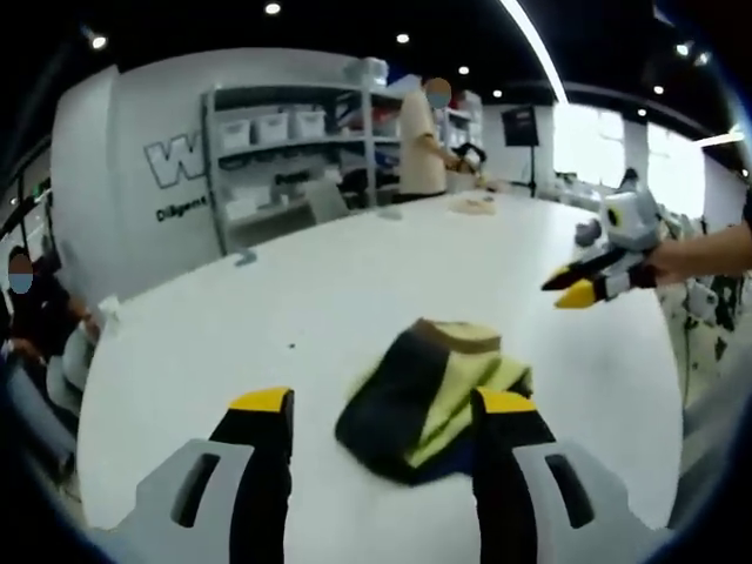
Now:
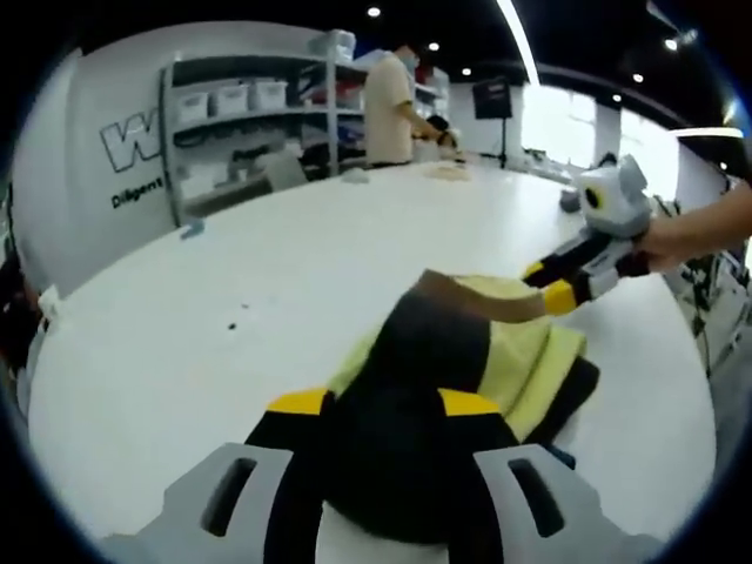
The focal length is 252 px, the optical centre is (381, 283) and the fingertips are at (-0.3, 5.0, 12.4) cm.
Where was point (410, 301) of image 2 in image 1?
[405, 337]
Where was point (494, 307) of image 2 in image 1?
[457, 344]
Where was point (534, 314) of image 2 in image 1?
[487, 349]
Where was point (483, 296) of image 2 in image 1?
[451, 337]
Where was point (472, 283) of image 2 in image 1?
[449, 328]
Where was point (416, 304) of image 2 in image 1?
[409, 340]
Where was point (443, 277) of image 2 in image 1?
[429, 324]
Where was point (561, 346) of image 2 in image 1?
[503, 373]
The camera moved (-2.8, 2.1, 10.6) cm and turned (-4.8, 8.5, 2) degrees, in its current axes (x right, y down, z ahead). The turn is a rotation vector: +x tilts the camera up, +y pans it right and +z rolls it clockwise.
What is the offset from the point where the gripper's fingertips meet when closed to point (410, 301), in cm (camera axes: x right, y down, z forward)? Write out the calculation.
In image 1: (405, 337)
Lens distortion: small
With the camera's turn undone = (405, 337) rotated by (4.8, -8.5, -2) degrees = (369, 315)
Shift in x = 369 - 410 = -41 px
Pixels from centre = 369 - 381 = -12 px
Depth = (focal length * move right - pixels from centre * move ahead) / shift = (252 * (-2.8) - (-12) * 10.6) / (-41) = (-705.6 - (-127.2)) / (-41) = -578.4 / (-41) = 14.1 cm
Right of the camera = (x - centre x) * depth / focal length = (410 - 381) * 14.1 / 252 = 1.6 cm
Down from the camera = (y - centre y) * depth / focal length = (301 - 283) * 14.1 / 252 = 1.0 cm
Offset = (right, down, depth) - fingertips = (1.6, 1.0, 14.1) - (-0.3, 5.0, 12.4) = (1.9, -4.0, 1.7) cm
If I closed now, would that point be between the fingertips? no
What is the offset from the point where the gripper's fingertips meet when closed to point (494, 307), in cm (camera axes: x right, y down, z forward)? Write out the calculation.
In image 1: (457, 344)
Lens distortion: small
With the camera's turn undone = (457, 344) rotated by (4.8, -8.5, -2) degrees = (418, 318)
Shift in x = 418 - 494 = -76 px
Pixels from centre = 418 - 381 = 37 px
Depth = (focal length * move right - pixels from centre * move ahead) / shift = (252 * (-2.8) - 37 * 10.6) / (-76) = (-705.6 - 392.2) / (-76) = -1097.8 / (-76) = 14.4 cm
Right of the camera: about 7.0 cm
Down from the camera: about 1.5 cm
Offset = (right, down, depth) - fingertips = (7.0, 1.5, 14.4) - (-0.3, 5.0, 12.4) = (7.3, -3.5, 2.0) cm
If I closed now, would that point be between the fingertips? no
